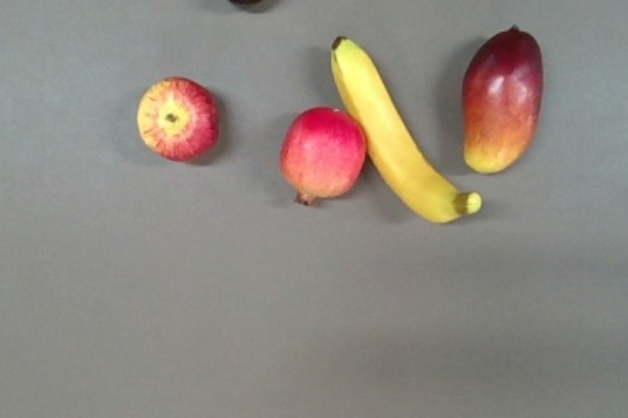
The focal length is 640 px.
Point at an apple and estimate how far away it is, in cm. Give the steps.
Location: (179, 118)
Endpoints: (177, 77), (177, 160)
Apparent span = 160 - 77 = 83 px
Actual span ≈ 7.0 cm
Distance from the camera = focal length × actual span / apparent span = 640 × 7.0 / 83 = 54.0 cm
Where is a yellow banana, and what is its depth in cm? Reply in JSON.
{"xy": [400, 133], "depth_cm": 57.1}
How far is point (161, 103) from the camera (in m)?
0.55
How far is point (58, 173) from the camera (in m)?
0.63
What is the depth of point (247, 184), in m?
0.62
